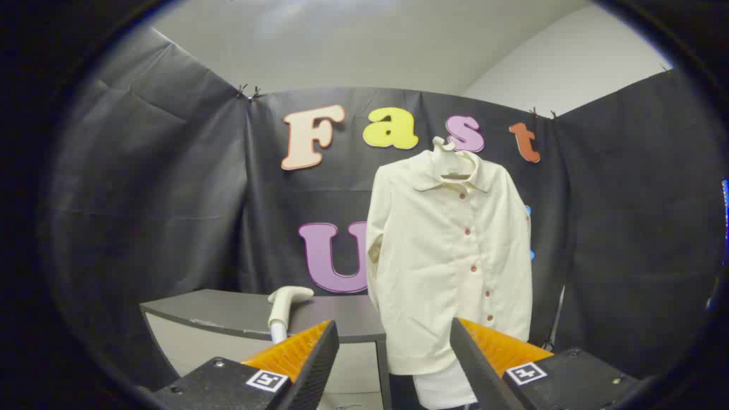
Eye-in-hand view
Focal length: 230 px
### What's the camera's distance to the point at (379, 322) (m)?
0.382

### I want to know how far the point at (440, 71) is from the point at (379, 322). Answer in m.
2.445

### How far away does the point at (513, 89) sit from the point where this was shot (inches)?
56.4

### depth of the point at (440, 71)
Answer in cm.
187.6

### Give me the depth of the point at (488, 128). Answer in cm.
100.7

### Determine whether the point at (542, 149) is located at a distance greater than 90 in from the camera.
No.

